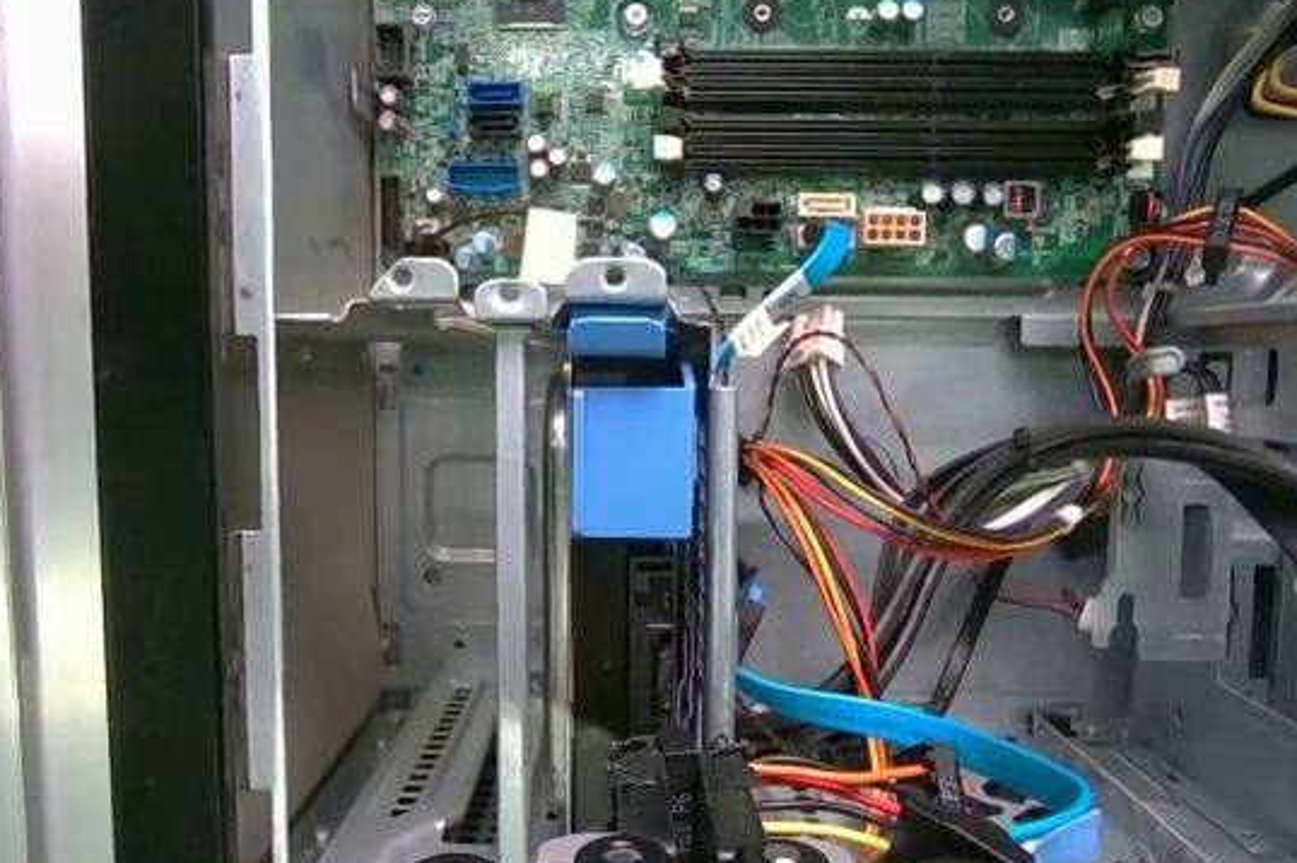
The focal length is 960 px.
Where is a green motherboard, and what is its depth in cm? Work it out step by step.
Position in the image: (717, 42)
Opposite edges: (379, 66), (1134, 66)
Span in pixels = 1134 - 379 = 755 px
Physical span: about 22.4 cm
Depth = focal length * physical span / span in pixels = 960 * 22.4 / 755 = 28.5 cm
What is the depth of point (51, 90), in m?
0.315
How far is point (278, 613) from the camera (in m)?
0.159
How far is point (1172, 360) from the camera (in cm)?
26.5
